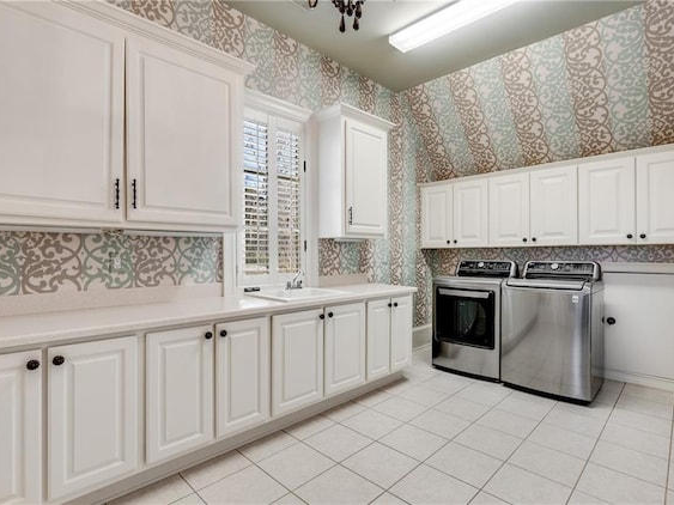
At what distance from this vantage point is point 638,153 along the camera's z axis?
313 cm

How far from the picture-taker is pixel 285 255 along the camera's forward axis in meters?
3.23

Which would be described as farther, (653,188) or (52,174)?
(653,188)

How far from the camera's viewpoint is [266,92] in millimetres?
3003

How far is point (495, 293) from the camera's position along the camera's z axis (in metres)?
3.42

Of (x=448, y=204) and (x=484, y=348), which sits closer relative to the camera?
(x=484, y=348)

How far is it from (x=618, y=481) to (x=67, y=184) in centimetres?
317

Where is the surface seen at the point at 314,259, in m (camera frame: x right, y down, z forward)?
(-0.21, 0.06, 3.42)

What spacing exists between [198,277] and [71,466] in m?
1.25

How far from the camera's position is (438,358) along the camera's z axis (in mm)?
3788

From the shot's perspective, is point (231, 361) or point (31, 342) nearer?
point (31, 342)

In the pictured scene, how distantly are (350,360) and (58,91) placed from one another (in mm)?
2402

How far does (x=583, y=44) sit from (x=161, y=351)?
3.78 metres

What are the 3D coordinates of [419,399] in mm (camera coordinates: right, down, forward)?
(682, 1210, 3029)

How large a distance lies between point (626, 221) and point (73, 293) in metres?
4.16

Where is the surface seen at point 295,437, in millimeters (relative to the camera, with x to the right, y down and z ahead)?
(-274, 1211, 2410)

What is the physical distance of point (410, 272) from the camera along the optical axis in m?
4.43

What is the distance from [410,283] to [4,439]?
3705 millimetres

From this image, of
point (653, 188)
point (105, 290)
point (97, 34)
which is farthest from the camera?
point (653, 188)

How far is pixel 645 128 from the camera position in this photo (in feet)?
10.4

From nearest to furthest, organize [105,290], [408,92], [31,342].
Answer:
[31,342], [105,290], [408,92]

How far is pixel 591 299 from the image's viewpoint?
2.92 meters

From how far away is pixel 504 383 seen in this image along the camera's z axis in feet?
11.0
